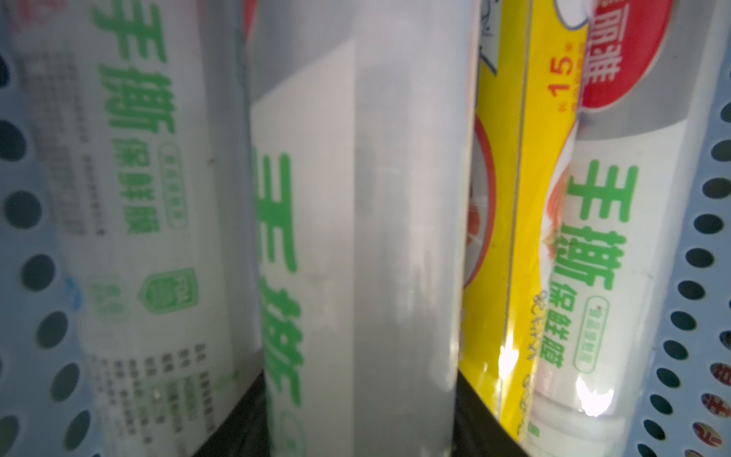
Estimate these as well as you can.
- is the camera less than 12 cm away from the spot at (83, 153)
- yep
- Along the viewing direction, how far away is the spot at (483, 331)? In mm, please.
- That's 94 mm.
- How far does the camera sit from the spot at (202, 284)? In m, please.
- 0.064 m from the camera.
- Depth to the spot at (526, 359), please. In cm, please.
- 9.8 cm from the camera.
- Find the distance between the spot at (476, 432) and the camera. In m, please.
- Around 0.064 m.
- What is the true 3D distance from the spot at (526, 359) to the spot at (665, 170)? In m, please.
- Close to 0.078 m.
